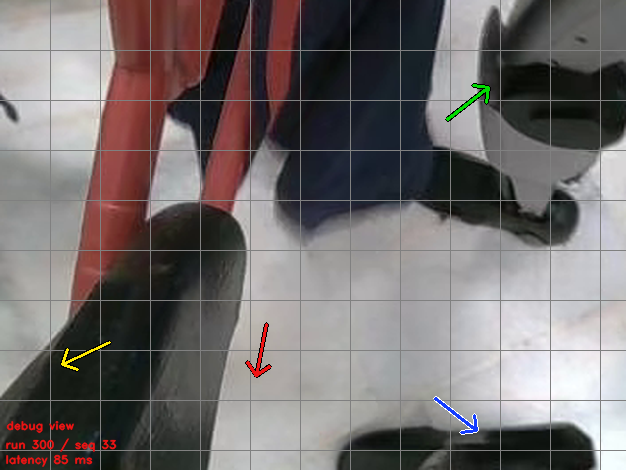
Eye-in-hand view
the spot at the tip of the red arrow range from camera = 71.2cm.
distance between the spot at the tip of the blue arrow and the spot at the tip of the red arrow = 21.9cm.
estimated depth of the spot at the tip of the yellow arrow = 6.7cm.
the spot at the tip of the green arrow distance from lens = 44.0cm.
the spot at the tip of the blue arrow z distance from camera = 69.9cm.
